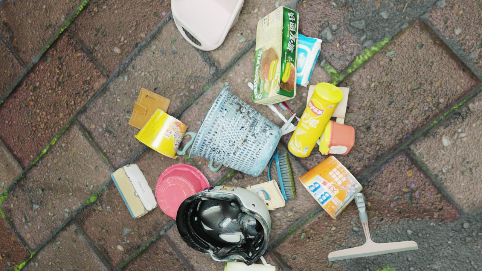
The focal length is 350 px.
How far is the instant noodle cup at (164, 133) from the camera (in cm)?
105.0
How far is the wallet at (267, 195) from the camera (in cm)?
101.8
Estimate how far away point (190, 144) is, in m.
1.073
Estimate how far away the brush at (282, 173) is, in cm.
100.6
